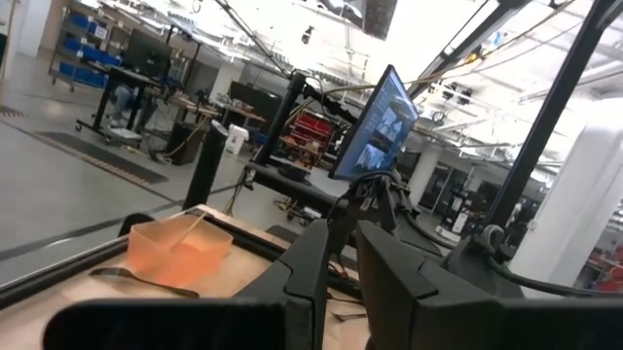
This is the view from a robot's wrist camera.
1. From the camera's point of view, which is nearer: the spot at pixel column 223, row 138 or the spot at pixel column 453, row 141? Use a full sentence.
Between the spot at pixel column 223, row 138 and the spot at pixel column 453, row 141, the lens is nearest to the spot at pixel column 223, row 138.
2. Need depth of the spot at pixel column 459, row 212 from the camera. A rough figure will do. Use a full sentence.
The spot at pixel column 459, row 212 lies at roughly 5.4 metres from the camera.
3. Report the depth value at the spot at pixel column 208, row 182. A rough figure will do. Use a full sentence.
Along the camera's viewing axis, the spot at pixel column 208, row 182 is 2.1 metres out.
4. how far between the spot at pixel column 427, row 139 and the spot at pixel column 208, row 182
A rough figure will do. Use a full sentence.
The estimated distance from the spot at pixel column 208, row 182 to the spot at pixel column 427, row 139 is 4.5 metres.
